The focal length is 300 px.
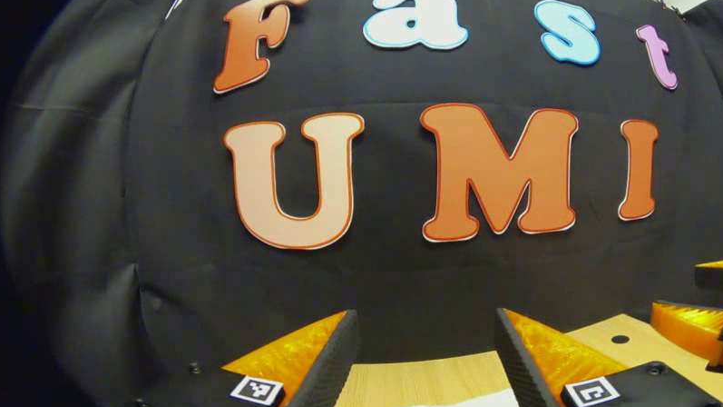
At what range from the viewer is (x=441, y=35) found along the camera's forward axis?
1.736 feet

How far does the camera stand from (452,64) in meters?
0.536

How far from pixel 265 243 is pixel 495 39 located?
75.7 cm

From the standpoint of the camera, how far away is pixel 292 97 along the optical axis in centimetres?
60.0

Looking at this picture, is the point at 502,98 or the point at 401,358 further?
the point at 401,358

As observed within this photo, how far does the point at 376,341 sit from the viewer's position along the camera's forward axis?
0.678 meters

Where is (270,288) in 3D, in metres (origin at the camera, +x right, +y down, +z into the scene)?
(-0.237, 0.237, 0.681)

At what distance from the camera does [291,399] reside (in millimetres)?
74

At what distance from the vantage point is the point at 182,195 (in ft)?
2.143

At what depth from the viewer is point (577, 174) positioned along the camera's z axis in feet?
1.710

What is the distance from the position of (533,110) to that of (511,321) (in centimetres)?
58.2

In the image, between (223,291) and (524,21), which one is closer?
(524,21)

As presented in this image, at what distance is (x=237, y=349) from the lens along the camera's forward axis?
2.310ft

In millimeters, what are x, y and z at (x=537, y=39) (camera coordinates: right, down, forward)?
(391, -451, 490)

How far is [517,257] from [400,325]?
343mm

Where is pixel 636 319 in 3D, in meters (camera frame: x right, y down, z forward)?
(0.871, 0.463, 0.557)

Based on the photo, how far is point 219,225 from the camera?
0.677 m

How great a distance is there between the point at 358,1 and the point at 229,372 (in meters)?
0.777

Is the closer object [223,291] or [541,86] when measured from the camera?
[541,86]

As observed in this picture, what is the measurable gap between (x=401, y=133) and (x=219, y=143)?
0.446 m

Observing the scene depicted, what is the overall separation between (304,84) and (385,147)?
25.0cm
